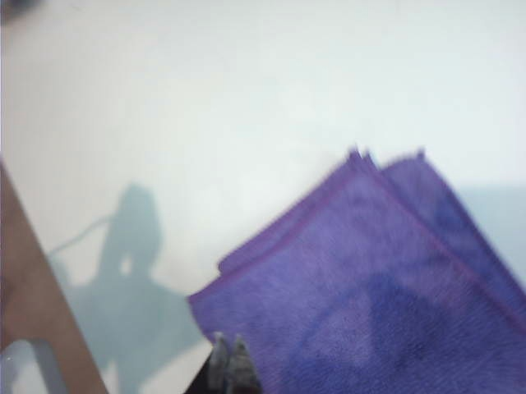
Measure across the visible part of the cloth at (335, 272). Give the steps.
True size ≈ 16.9 cm
Edge pixels: (219, 272), (510, 272)
Size in the image = 510 − 219 = 291 px
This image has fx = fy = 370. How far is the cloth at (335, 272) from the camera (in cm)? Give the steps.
Distance from the camera = focal length × true size ÷ size in the image = 370 × 16.9 ÷ 291 = 21.5 cm
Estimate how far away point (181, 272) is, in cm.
29.5
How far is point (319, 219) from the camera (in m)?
0.229
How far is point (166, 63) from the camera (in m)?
0.337
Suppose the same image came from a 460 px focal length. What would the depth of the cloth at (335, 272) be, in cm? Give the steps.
Distance from the camera = focal length × true size ÷ size in the image = 460 × 16.9 ÷ 291 = 26.7 cm
